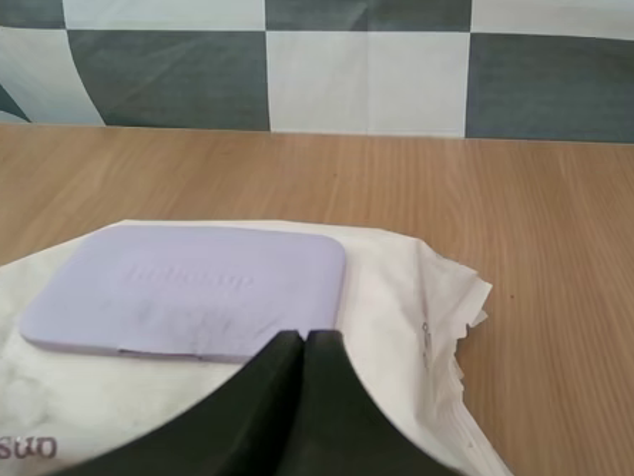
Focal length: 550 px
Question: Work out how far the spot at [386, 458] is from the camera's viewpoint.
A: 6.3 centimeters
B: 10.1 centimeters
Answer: A

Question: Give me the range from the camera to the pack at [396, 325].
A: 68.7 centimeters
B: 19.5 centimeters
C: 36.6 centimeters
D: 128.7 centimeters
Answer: B

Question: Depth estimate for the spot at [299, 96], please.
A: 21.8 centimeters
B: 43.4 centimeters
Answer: B

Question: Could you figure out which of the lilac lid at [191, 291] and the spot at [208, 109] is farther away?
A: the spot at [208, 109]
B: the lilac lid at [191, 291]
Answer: A

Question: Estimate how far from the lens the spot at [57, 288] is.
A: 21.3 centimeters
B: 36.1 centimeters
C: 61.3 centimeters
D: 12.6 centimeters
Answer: A

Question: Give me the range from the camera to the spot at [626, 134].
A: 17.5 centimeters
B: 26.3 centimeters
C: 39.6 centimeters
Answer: C

